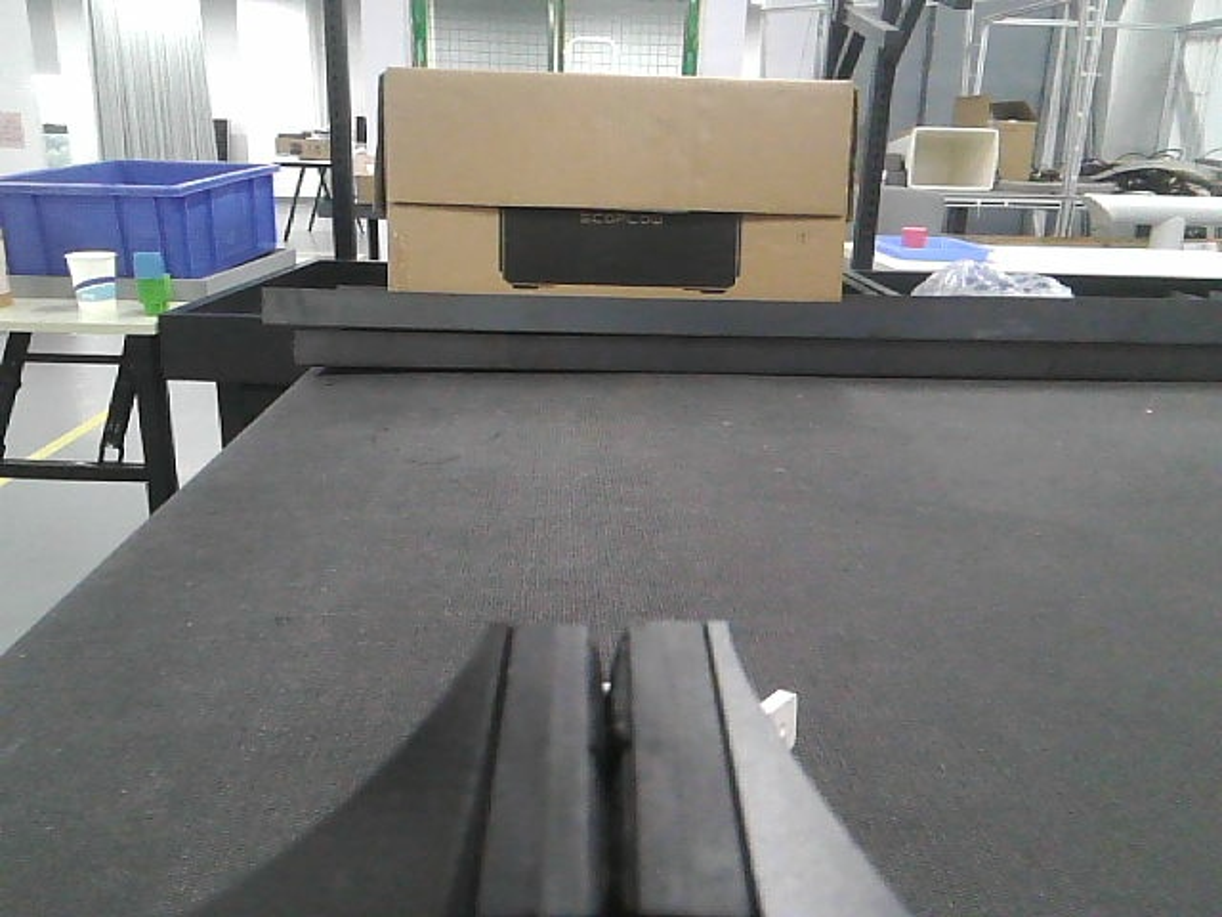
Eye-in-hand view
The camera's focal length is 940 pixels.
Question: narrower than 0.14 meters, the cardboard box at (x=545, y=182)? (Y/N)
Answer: N

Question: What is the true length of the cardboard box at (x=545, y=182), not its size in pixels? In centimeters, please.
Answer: 45.0 centimeters

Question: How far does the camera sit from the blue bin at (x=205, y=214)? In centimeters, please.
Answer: 140.9 centimeters

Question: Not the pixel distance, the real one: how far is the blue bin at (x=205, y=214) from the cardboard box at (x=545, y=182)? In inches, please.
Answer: 28.9 inches

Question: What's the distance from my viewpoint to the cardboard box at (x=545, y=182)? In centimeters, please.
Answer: 90.3 centimeters

